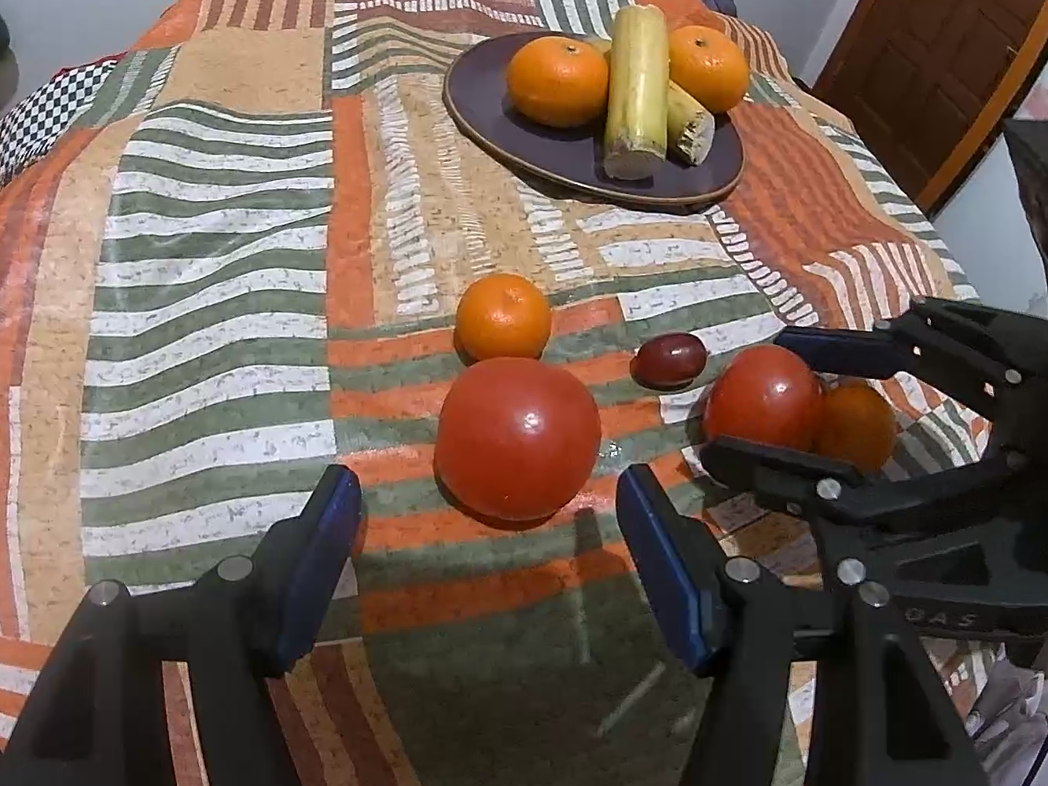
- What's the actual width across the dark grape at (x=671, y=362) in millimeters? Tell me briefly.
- I'd say 20 millimetres.
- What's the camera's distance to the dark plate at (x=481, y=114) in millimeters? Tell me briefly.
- I'd estimate 250 millimetres.
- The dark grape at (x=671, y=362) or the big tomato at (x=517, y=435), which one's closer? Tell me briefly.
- The big tomato sits closer.
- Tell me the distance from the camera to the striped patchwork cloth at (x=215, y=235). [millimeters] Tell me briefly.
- Somewhere near 198 millimetres.
